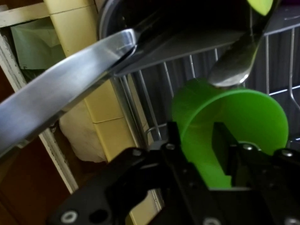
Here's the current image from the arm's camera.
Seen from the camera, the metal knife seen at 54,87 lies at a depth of 0.13 meters.
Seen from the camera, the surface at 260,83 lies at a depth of 0.30 meters.
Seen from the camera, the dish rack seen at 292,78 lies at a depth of 0.30 meters.
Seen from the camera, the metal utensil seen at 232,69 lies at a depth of 0.13 meters.
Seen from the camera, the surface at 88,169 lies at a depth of 0.63 meters.
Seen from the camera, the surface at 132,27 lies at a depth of 0.16 meters.
